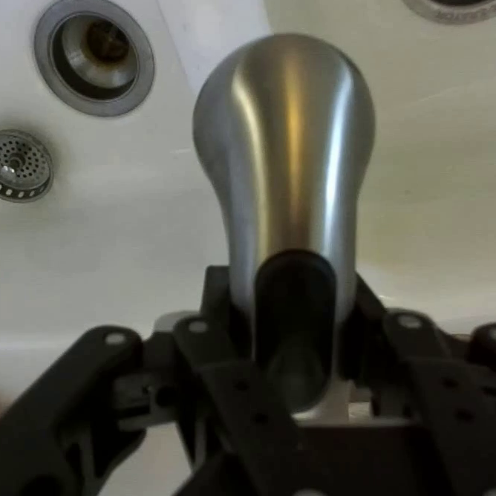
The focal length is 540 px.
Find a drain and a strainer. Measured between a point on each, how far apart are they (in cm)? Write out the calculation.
Drain: at (93, 56), depth: about 49.7 cm
Strainer: at (11, 164), depth: about 56.8 cm
Difference in the image plane: about 13.2 cm
Depth difference = 56.8 - 49.7 = 7.1 cm
Total distance = sqrt(difference in the image plane^2 + depth difference^2) = sqrt(13.2^2 + 7.1^2) = 15.0 cm
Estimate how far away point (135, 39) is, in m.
0.477
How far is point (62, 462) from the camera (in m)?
0.090
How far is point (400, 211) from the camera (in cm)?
42.3
